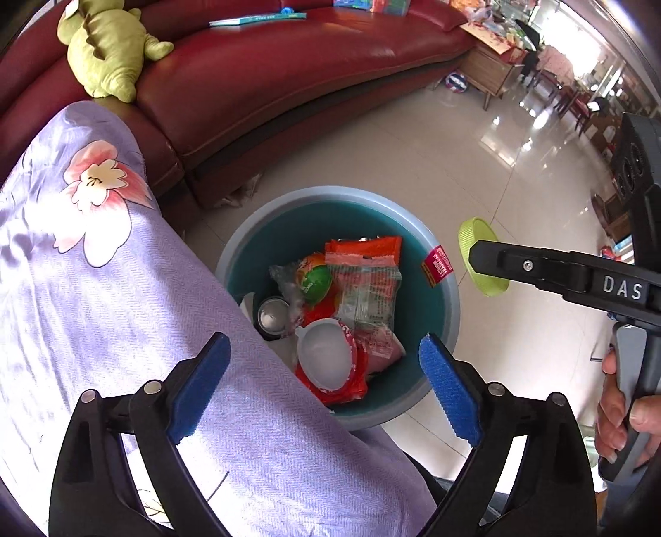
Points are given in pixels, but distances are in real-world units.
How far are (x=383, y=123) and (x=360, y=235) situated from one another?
3.048ft

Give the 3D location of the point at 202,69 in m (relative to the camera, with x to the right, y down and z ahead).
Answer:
(-0.258, -0.428, 0.372)

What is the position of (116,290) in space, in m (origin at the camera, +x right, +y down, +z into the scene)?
(-0.143, 0.015, 0.133)

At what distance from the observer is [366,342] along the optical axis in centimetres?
24.2

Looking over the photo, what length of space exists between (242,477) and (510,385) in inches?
34.86

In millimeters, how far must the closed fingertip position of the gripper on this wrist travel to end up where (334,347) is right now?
109

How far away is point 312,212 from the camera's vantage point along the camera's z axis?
26.9cm

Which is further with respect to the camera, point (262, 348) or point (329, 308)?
point (329, 308)

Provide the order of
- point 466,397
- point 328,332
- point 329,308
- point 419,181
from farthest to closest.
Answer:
1. point 419,181
2. point 329,308
3. point 328,332
4. point 466,397

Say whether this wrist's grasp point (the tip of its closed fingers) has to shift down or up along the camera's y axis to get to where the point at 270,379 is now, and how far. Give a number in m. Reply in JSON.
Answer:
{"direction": "down", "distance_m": 0.029}

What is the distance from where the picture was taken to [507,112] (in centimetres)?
133.8

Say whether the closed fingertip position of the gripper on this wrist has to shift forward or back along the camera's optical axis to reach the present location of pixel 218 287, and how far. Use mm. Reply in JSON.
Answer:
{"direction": "forward", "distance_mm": 35}

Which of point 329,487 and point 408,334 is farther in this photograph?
point 408,334

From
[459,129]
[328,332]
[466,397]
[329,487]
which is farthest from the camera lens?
[459,129]

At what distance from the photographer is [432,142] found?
3.172 ft

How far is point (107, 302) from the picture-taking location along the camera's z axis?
13.0 cm

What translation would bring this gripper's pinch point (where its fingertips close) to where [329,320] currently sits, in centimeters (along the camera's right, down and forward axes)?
(0.6, 1.5, 10.8)

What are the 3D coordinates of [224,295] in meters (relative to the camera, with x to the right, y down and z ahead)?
(-0.067, 0.019, 0.164)

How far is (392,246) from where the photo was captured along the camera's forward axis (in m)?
0.278

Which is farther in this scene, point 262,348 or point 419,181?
point 419,181

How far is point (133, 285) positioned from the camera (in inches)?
5.27

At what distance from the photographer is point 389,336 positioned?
253 mm

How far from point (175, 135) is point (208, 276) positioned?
34.3 centimetres

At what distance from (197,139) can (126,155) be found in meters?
0.141

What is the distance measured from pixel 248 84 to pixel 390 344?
0.517 meters

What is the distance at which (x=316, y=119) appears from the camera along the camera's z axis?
2.012 ft

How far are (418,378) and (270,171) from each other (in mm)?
776
